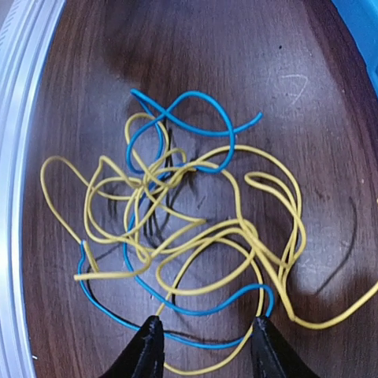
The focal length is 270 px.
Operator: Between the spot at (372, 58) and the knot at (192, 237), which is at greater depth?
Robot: The knot at (192, 237)
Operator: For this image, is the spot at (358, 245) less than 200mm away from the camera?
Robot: Yes
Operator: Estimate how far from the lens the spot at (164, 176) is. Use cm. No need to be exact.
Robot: 15cm
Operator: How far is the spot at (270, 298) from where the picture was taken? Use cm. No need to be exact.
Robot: 12cm
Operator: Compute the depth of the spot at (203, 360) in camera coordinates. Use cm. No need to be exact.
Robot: 13cm
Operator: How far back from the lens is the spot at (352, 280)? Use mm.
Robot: 108mm
